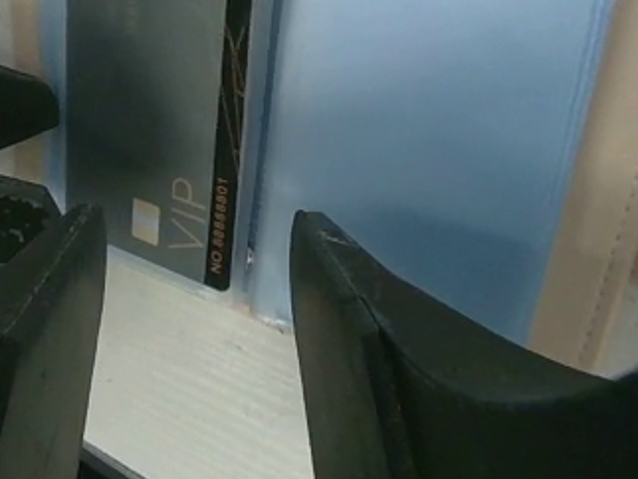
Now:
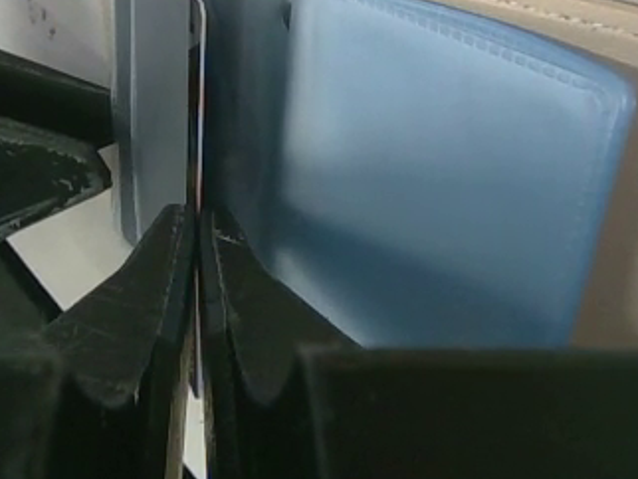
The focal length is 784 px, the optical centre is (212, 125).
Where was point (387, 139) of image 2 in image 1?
[346, 57]
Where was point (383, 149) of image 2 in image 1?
[343, 66]
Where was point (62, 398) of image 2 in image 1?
on the gripper
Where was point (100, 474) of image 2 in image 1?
on the gripper
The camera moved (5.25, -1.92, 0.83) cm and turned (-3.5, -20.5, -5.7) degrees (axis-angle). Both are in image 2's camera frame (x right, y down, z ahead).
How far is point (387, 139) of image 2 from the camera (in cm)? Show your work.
In image 1: (346, 57)
Lens distortion: small
Without the rotation = (346, 57) rotated by (3.5, 20.5, 5.7) degrees = (680, 26)
Parallax in x = 680 - 387 = 293 px
Pixels from centre = 680 - 212 = 468 px
Depth = (focal length * move right - pixels from centre * move ahead) / parallax = (784 * 5.25 - 468 * 0.83) / 293 = (4116 - 388.44) / 293 = 3727.56 / 293 = 12.7 cm
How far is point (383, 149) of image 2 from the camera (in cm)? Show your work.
In image 1: (343, 66)
Lens distortion: small
Without the rotation = (343, 66) rotated by (3.5, 20.5, 5.7) degrees = (675, 36)
Parallax in x = 675 - 383 = 292 px
Pixels from centre = 675 - 212 = 463 px
Depth = (focal length * move right - pixels from centre * move ahead) / parallax = (784 * 5.25 - 463 * 0.83) / 292 = (4116 - 384.29) / 292 = 3731.71 / 292 = 12.8 cm
